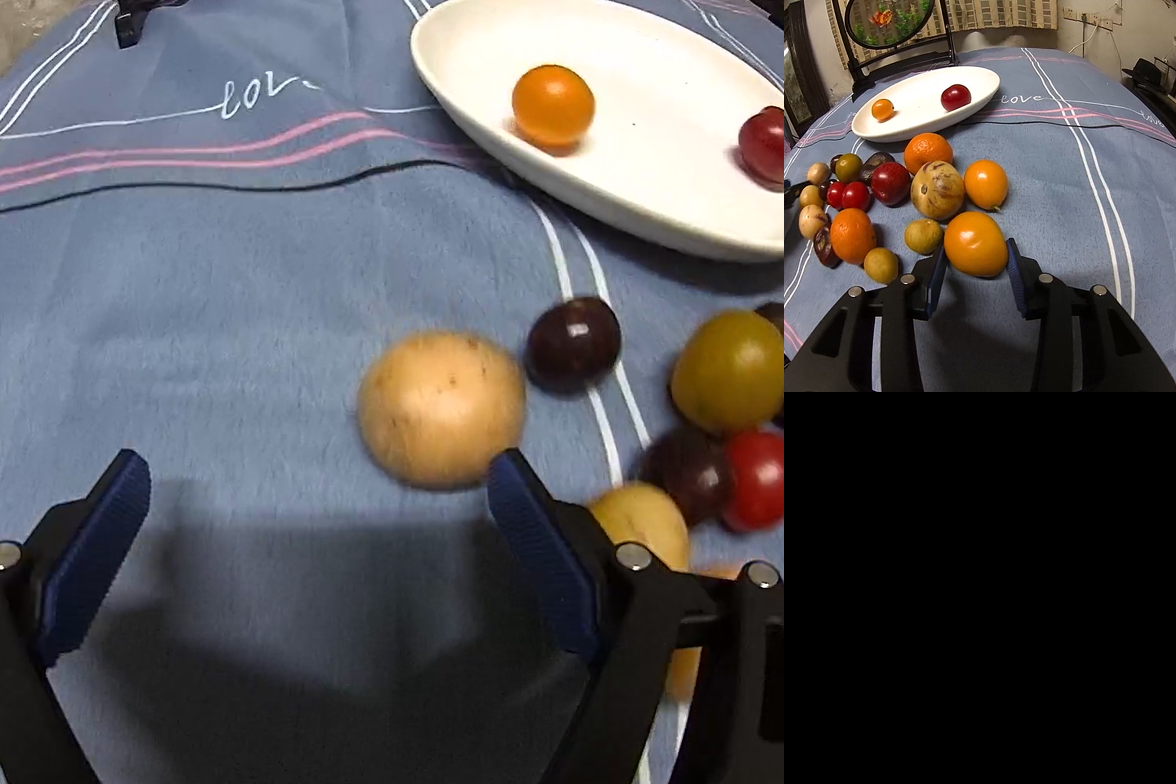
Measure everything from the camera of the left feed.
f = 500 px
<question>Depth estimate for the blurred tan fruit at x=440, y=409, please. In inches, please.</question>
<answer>Relative to the camera, the blurred tan fruit at x=440, y=409 sits at a depth of 4.6 inches.</answer>
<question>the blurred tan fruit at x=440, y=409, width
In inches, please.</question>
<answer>Side to side, the width of the blurred tan fruit at x=440, y=409 is about 1.7 inches.</answer>
